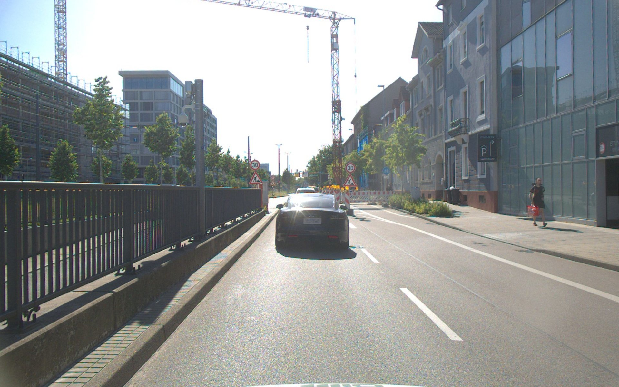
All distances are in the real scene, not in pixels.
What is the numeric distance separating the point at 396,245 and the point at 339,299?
792 cm

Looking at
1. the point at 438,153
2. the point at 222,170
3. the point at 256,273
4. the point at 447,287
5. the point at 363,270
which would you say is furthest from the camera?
the point at 222,170

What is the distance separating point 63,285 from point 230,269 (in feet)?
18.2

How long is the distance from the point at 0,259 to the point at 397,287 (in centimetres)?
630

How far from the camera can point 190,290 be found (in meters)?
7.09

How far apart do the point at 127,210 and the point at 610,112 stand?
751 inches

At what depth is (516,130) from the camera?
28024 millimetres

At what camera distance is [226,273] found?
9.26 m

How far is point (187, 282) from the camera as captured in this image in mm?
7832

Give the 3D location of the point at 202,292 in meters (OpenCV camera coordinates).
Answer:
(-1.53, 1.33, 7.13)

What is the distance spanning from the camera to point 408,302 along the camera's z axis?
7343 mm

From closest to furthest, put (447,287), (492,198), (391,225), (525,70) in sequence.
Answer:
(447,287)
(391,225)
(525,70)
(492,198)

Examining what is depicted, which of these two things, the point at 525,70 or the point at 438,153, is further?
the point at 438,153

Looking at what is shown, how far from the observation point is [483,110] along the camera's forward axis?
3309 centimetres

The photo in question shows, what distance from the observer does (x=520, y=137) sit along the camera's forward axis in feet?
89.9

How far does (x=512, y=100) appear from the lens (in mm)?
28507

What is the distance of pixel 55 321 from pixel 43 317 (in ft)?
0.36

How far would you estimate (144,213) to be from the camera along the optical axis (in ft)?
21.7

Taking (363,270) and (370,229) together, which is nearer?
(363,270)

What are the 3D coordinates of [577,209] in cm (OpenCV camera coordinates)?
(1103, 78, 2181)

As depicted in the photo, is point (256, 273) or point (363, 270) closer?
point (256, 273)

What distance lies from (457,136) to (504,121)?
22.4 feet

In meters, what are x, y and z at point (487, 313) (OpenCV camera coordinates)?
(2.23, 1.52, 6.70)
